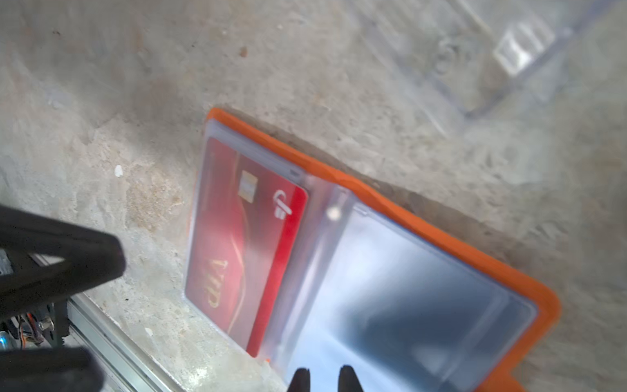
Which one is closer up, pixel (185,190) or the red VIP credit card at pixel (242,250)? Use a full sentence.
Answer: When pixel (185,190) and the red VIP credit card at pixel (242,250) are compared by distance to the camera, the closer is the red VIP credit card at pixel (242,250).
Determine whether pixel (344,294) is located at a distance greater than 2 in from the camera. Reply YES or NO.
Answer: YES
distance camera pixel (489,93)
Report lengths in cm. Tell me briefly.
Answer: From the lens, pixel (489,93) is about 8.2 cm away.
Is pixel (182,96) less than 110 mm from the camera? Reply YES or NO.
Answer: NO
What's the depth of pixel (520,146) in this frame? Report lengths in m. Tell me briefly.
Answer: Along the camera's viewing axis, pixel (520,146) is 0.080 m out.
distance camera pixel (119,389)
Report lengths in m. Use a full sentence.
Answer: From the viewpoint of this photo, pixel (119,389) is 0.238 m away.
